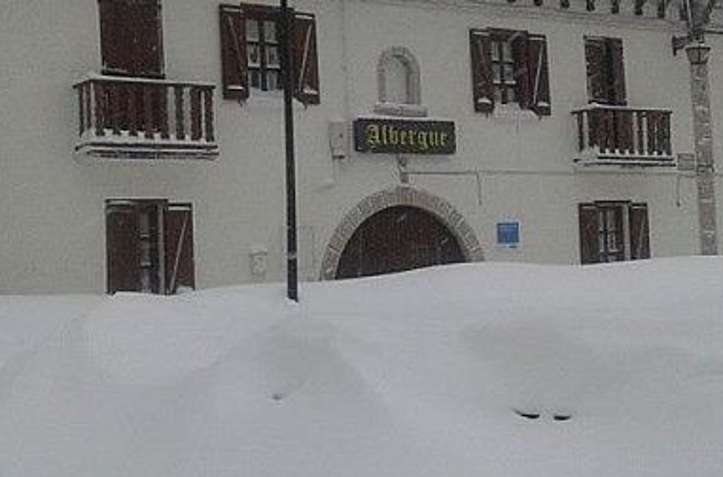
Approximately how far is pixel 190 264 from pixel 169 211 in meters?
0.71

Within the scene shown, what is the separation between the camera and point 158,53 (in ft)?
47.4

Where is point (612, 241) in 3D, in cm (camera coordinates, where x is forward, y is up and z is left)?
(1822, -4, -395)

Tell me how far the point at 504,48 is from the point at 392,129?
2.68 metres

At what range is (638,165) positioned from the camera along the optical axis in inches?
703

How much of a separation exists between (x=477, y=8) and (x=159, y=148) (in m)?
5.86

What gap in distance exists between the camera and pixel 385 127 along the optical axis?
15.8m

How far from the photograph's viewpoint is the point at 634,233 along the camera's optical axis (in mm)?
18335

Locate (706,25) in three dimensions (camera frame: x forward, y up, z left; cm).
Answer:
(1930, 357, -578)

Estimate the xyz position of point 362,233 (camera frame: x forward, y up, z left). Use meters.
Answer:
(16.02, 0.07, -0.01)

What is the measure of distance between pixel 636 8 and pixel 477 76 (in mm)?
3388

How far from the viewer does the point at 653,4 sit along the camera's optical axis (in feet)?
61.2

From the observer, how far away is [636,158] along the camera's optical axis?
1778 cm

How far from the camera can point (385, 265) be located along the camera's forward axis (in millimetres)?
16191

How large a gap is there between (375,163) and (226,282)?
2793 millimetres

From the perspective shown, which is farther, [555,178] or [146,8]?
[555,178]

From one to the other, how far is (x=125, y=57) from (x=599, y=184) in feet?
25.4

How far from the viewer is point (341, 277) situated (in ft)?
52.0

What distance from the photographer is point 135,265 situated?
14.1 meters
